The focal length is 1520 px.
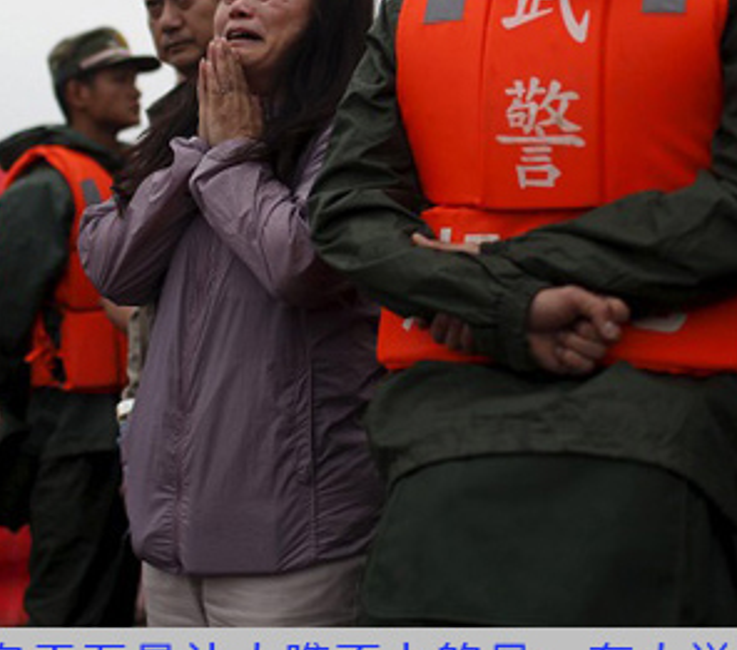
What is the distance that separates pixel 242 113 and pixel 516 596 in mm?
1172

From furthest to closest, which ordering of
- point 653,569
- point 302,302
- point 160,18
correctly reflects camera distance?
point 160,18
point 302,302
point 653,569

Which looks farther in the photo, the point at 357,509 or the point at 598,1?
the point at 357,509

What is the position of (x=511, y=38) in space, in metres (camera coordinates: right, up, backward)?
(0.20, 0.41, -2.16)

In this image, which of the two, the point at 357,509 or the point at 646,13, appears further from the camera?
the point at 357,509

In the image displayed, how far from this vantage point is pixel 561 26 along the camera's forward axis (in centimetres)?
213

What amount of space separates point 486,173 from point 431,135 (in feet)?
0.42

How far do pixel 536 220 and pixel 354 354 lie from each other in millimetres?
702

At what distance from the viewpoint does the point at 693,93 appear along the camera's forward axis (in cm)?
210

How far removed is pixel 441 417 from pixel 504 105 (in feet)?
1.47

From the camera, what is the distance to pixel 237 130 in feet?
9.25

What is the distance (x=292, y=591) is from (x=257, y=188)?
721 millimetres

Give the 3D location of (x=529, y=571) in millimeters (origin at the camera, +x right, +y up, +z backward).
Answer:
(215, -329, -2041)

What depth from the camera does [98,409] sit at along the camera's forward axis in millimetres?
4170

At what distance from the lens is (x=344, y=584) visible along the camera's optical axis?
107 inches

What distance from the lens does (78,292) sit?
416 cm

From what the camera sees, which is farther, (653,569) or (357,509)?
(357,509)

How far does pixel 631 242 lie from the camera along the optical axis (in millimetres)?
2035

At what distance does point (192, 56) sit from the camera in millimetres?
3721

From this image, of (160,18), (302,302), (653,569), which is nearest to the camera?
(653,569)

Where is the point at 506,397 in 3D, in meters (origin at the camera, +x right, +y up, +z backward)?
(0.19, -0.10, -2.12)

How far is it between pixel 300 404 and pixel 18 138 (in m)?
2.30

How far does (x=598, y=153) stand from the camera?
211 centimetres
